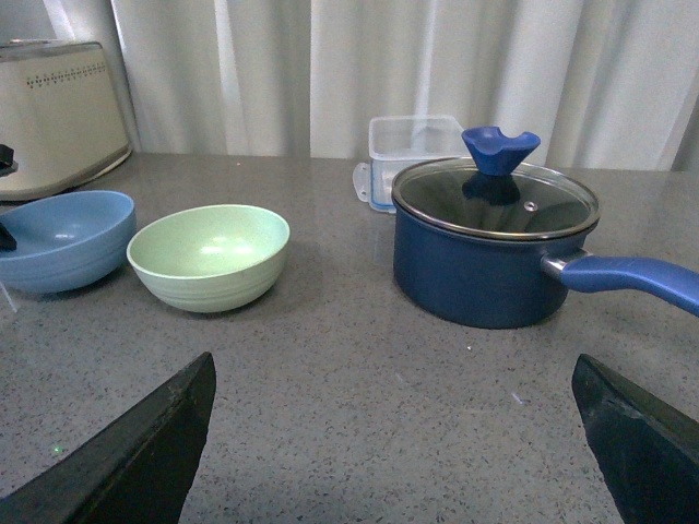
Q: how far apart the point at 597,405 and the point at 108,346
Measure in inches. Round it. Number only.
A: 13
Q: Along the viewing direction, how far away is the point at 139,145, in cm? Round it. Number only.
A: 77
